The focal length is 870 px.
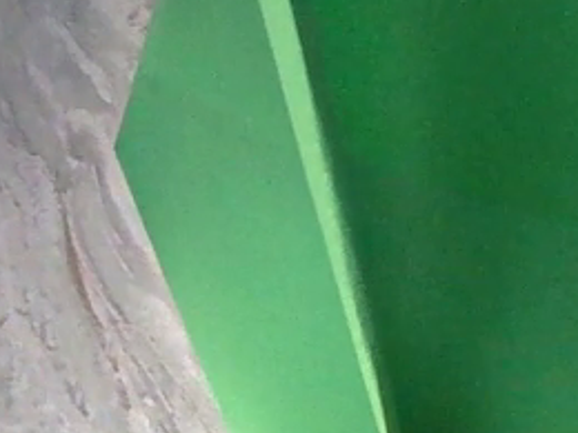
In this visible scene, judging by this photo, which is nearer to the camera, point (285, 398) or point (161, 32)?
point (285, 398)

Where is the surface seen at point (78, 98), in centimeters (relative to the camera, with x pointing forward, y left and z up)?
(16.6, 3.8, 2.2)

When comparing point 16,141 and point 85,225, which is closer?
point 85,225

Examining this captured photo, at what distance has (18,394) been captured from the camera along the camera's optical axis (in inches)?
6.51

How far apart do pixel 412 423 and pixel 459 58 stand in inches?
1.67

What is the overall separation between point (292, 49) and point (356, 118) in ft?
0.05

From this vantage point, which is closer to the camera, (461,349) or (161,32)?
(461,349)

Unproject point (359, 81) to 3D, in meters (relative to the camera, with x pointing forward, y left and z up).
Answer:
(0.109, -0.009, 0.017)

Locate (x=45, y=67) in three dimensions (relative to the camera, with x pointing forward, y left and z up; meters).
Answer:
(0.176, 0.047, 0.029)

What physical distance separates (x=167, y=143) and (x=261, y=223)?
1.07 inches

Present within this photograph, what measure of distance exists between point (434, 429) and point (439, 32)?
0.152 ft

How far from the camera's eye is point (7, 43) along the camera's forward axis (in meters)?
0.19

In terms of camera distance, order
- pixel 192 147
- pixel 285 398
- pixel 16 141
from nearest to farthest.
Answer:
pixel 285 398
pixel 192 147
pixel 16 141

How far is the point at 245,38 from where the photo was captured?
5.19 inches

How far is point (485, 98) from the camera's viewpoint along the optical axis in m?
0.10

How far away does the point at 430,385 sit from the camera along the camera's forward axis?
97 millimetres

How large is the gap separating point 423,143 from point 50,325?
0.285ft

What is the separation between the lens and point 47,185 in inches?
6.64

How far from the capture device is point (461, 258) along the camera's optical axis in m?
0.10

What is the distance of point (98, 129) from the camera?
0.16m

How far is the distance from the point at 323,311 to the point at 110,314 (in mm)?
48

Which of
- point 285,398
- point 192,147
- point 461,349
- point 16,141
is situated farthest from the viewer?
point 16,141

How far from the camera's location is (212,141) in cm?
13.5
